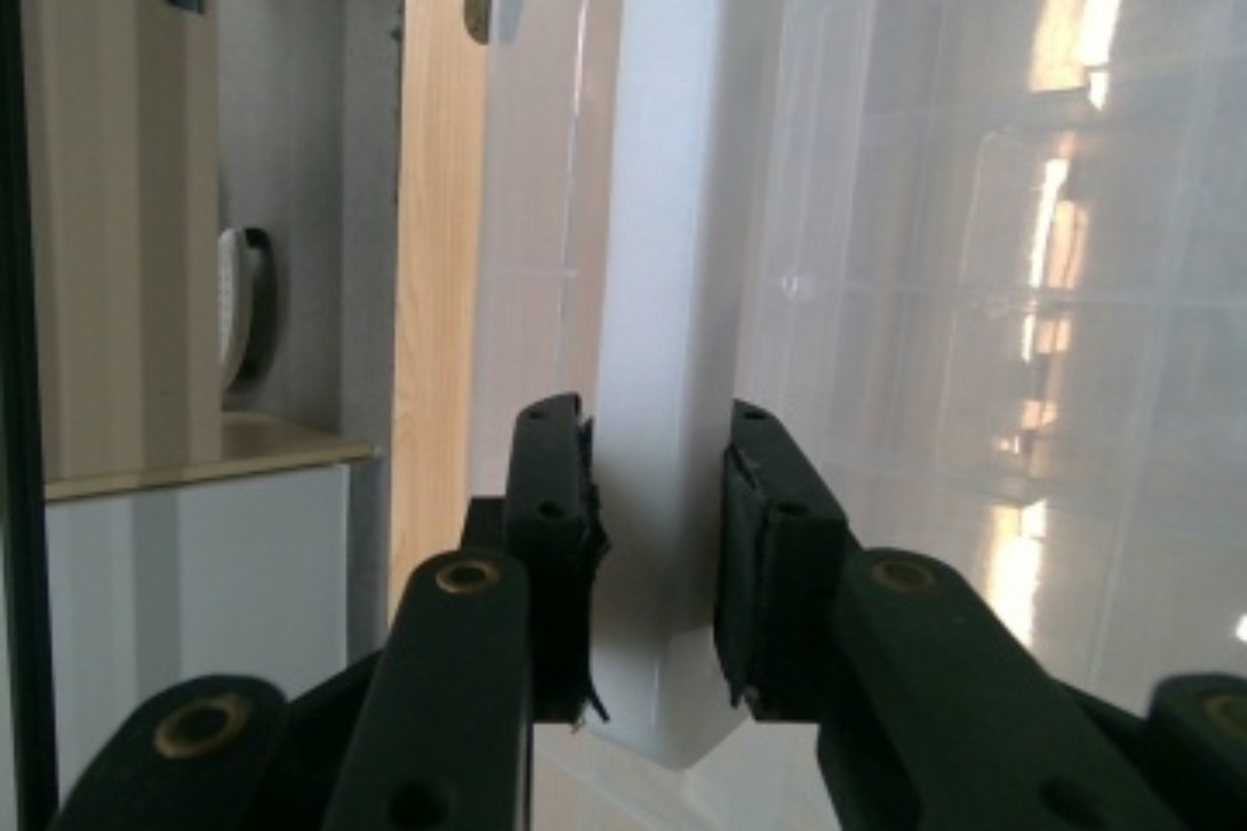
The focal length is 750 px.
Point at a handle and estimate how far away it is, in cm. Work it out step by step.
Location: (659, 431)
Edges: (599, 377), (733, 384)
Size in the image = √((733 − 599)² + (384 − 377)²) = 134 px
Real size ≈ 1.7 cm
Depth = focal length × real size ÷ size in the image = 750 × 1.7 ÷ 134 = 9.5 cm
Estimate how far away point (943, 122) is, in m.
0.271
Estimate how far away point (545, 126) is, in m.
0.403
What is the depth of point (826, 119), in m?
0.300
